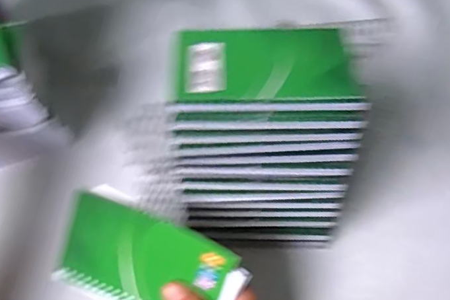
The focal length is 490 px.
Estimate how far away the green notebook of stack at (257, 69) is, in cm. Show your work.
Edge pixels: (175, 64), (350, 64)
Physical span ≈ 12.5 cm
Span in the image = 350 - 175 = 175 px
Depth = focal length × physical span / span in the image = 490 × 12.5 / 175 = 35.0 cm
